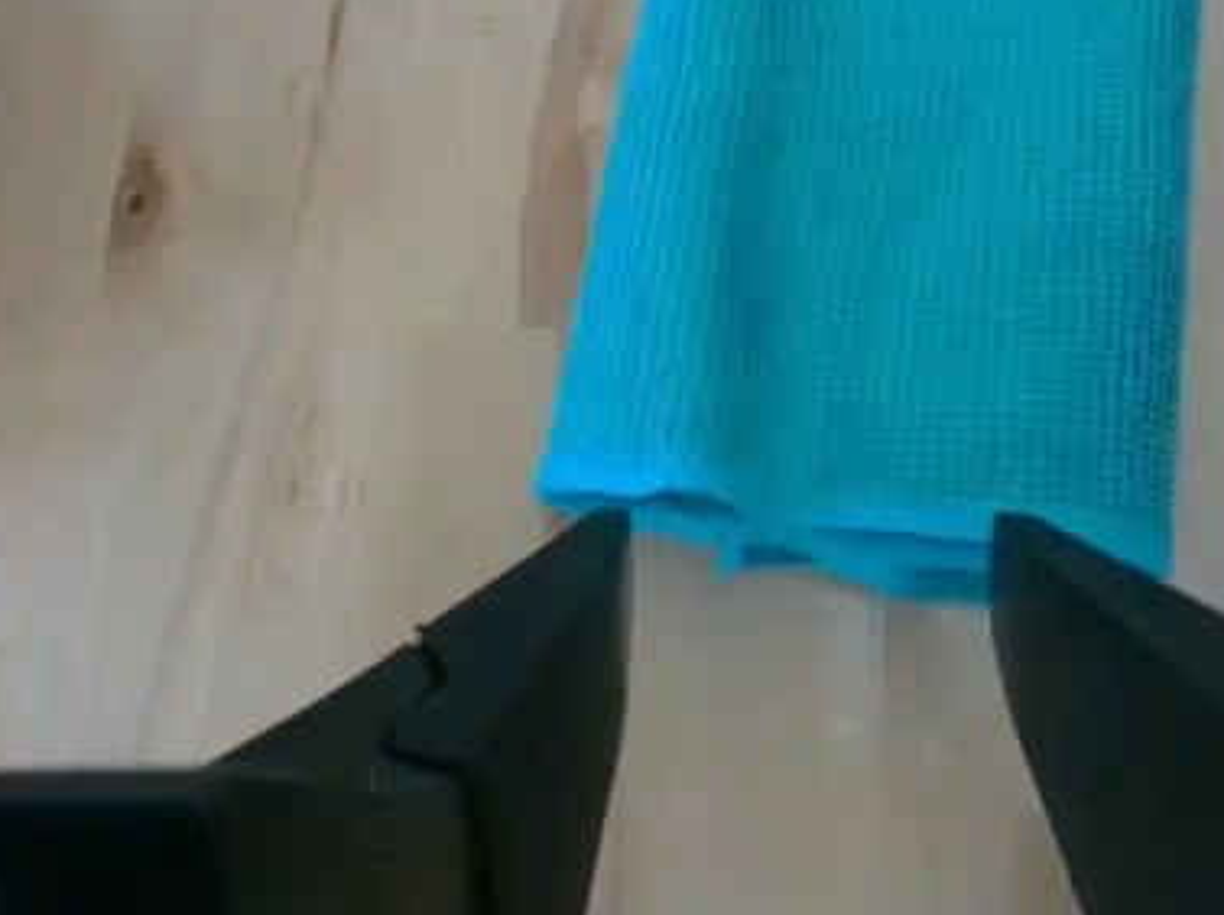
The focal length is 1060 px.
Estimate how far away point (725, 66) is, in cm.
13.8
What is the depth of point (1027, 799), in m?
0.133
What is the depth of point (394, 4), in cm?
16.7
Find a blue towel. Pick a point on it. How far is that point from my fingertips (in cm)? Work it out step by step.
Where the fingertips would meet: pixel (814, 558), depth ≈ 11.0 cm
Blue towel: pixel (878, 329), depth ≈ 13.0 cm
Forward = object depth - fingertip depth = 13.0 - 11.0 = 2.0 cm
Right of the fingertips ≈ 1.0 cm
Down from the fingertips ≈ -2.5 cm
Distance = sqrt(forward^2 + right^2 + down^2) = sqrt(2.0^2 + 1.0^2 + (-2.5)^2) = 3.4 cm
